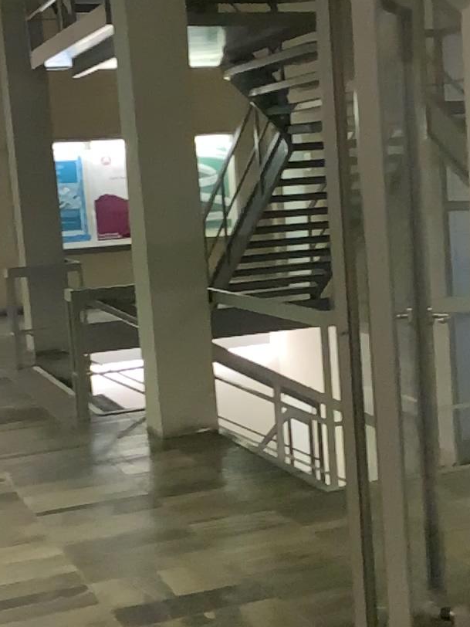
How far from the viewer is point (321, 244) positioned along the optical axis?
135 inches

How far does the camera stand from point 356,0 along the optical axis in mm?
3185

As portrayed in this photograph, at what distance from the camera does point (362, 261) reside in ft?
11.0

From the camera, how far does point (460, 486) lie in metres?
4.13

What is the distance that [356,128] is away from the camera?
3.26 m
